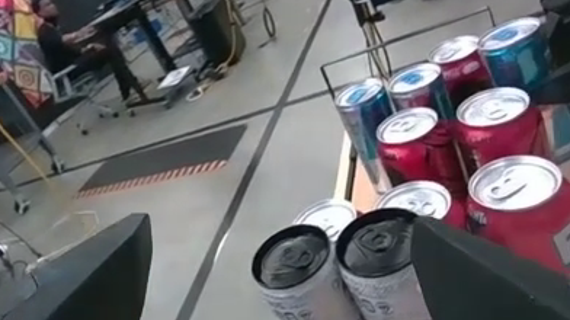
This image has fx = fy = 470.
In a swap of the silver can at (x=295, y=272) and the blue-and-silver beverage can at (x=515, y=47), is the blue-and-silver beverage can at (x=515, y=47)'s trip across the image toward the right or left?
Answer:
Left
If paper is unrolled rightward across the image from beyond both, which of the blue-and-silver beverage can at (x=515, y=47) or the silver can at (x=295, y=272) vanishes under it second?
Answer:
The blue-and-silver beverage can
